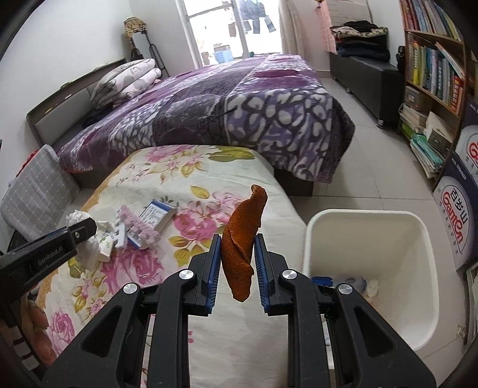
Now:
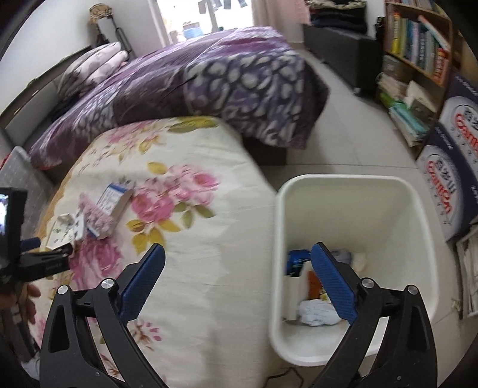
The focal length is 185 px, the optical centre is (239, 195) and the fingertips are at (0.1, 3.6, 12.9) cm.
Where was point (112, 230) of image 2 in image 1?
[155, 243]
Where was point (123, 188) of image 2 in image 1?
[167, 206]
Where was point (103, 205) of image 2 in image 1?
[146, 219]
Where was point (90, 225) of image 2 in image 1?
[130, 236]
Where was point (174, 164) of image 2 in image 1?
[216, 190]
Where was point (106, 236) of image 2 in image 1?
[147, 248]
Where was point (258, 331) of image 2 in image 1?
[283, 337]
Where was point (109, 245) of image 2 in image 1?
[149, 255]
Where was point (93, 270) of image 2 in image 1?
[129, 276]
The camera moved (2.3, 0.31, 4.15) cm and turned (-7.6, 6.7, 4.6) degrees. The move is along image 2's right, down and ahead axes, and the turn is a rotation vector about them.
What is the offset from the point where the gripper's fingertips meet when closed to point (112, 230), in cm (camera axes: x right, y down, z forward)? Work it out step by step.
Match in image 1: (155, 243)
Lens distortion: too large to triangulate
Estimated depth ≈ 20.3 cm
Right of the camera ≈ -17.2 cm
Down from the camera ≈ 4.8 cm
Offset = (right, down, depth) - fingertips = (-17.2, 4.8, 20.3) - (0.1, 3.6, 12.9) = (-17.3, 1.2, 7.4) cm
Would the fingertips close on that exact spot? no
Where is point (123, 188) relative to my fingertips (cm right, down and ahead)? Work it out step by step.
Match in image 1: (167, 206)
Lens distortion: too large to triangulate
Estimated depth ≈ 25.6 cm
Right of the camera ≈ -18.7 cm
Down from the camera ≈ -1.1 cm
Offset = (right, down, depth) - fingertips = (-18.7, -1.1, 25.6) - (0.1, 3.6, 12.9) = (-18.8, -4.7, 12.7) cm
Would the fingertips close on that exact spot? no
